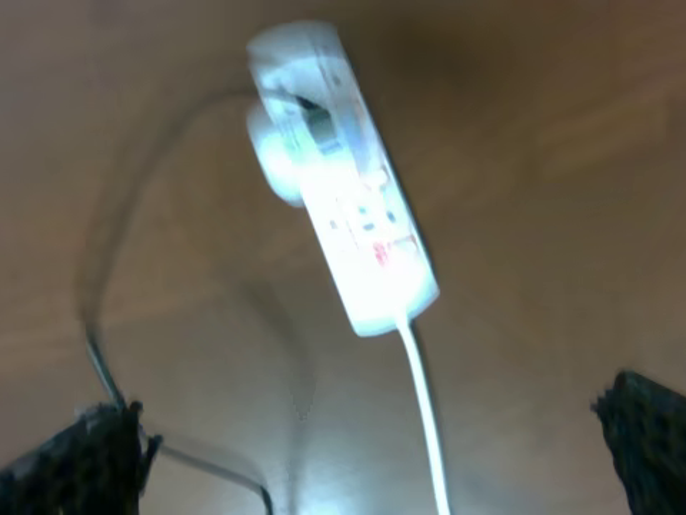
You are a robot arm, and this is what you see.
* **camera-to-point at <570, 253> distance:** 13 inches.
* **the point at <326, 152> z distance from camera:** 12 inches.
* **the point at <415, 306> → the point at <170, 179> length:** 8 inches.
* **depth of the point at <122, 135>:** 15 inches.
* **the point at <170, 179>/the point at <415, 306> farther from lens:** The point at <170, 179>.
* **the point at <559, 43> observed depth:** 14 inches.
